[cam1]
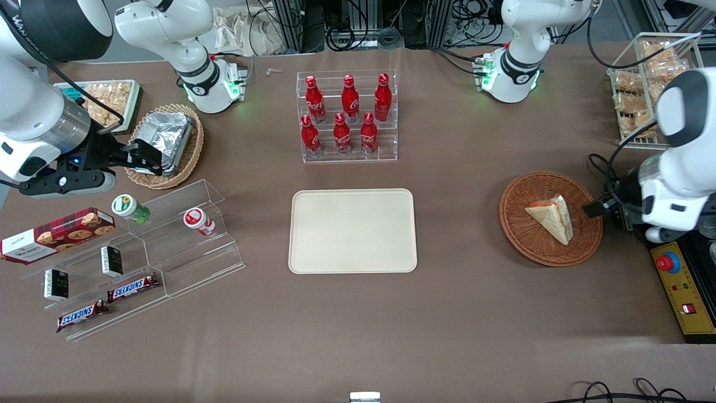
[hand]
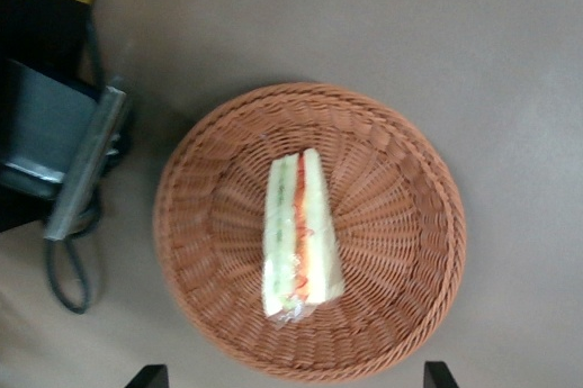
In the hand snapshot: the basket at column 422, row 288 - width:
29 centimetres
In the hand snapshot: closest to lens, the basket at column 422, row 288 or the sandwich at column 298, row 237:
The sandwich
